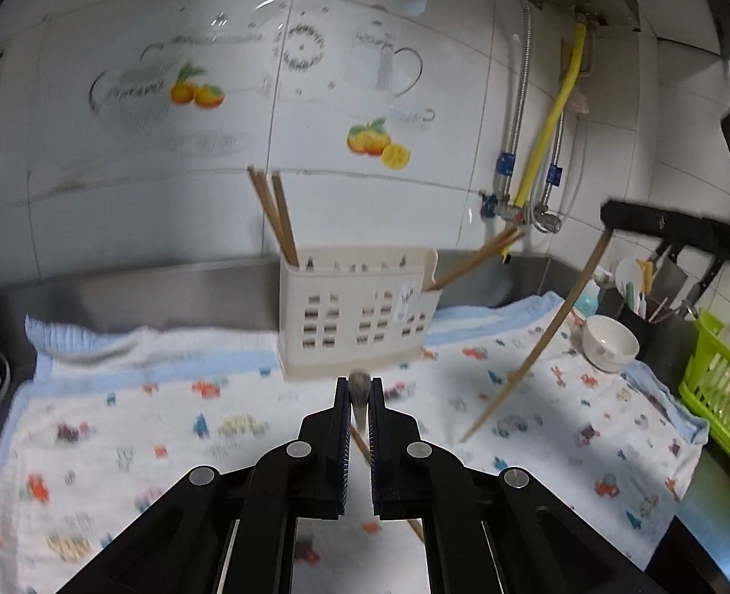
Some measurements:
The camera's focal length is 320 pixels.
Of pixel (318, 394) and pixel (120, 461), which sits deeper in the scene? pixel (318, 394)
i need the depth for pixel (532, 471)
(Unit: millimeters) 266
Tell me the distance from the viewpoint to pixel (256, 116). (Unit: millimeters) 309
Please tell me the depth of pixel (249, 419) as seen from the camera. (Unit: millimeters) 289
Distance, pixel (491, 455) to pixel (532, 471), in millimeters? 53
